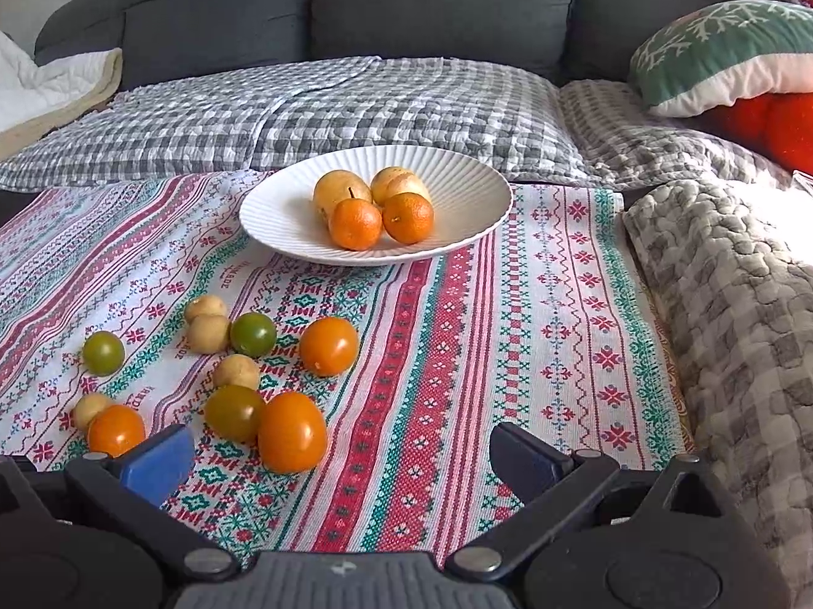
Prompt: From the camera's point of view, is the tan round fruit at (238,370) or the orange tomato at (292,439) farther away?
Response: the tan round fruit

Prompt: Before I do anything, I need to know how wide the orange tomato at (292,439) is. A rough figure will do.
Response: ~3cm

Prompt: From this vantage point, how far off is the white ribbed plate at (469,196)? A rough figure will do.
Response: ~35cm

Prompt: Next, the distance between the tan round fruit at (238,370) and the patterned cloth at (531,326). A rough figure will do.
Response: ~17cm

